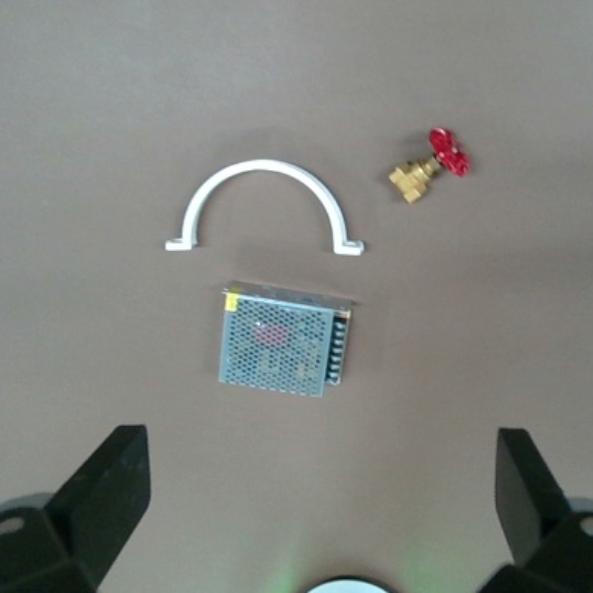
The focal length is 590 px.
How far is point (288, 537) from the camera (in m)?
0.694
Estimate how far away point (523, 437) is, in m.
0.142
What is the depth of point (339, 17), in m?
0.561
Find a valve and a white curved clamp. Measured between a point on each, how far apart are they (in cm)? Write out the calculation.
Valve: at (409, 177), depth ≈ 56.8 cm
White curved clamp: at (345, 247), depth ≈ 58.9 cm
Offset across the image ≈ 9.2 cm
Depth offset = 58.9 − 56.8 = 2.1 cm
Straight-line distance = √(offset across the image² + depth offset²) = √(9.2² + 2.1²) = 9.4 cm
